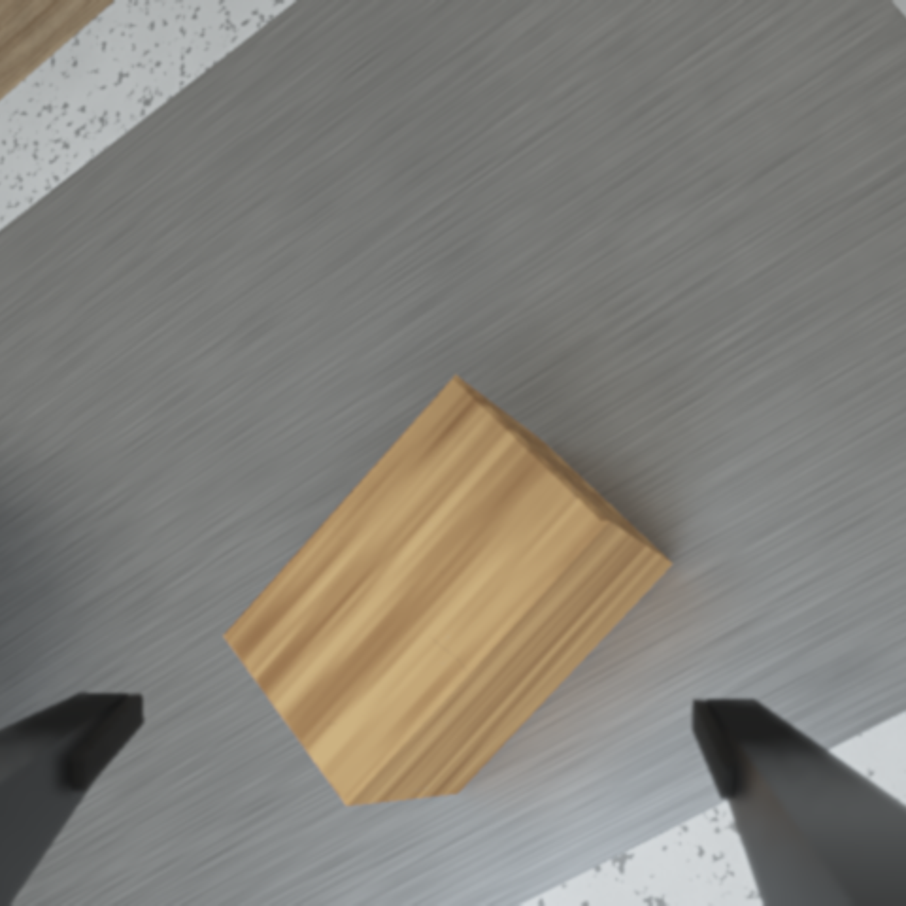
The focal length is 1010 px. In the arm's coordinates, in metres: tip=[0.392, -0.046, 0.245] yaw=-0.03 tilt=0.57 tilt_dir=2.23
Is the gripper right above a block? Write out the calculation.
Block: pixel (440, 603)
Where the gripper would land: (679, 725)
Error right in the picture ≈ -0.040 m
Error up in the picture ≈ 0.026 m
Picture right, in the arm's axes = (cos(yaw), sin(yaw)) = (cos(-0.03), sin(-0.03)) = (1.000, -0.030)
Picture up, in the arm's axes = (-sin(yaw), cos(yaw)) = (0.030, 1.000)
Move = error right · picture right + error up · picture up = -0.040 · (1.000, -0.030) + 0.026 · (0.030, 1.000) = (-0.039, 0.027) m
Target = tip + move = (0.392, -0.046) + (-0.039, 0.027) = (0.353, -0.019) m
Distance to move = √((-0.039)² + 0.027²) = 0.047 m
Lined up (within 0.02 m)? 0.047 ≥ 0.02, so no
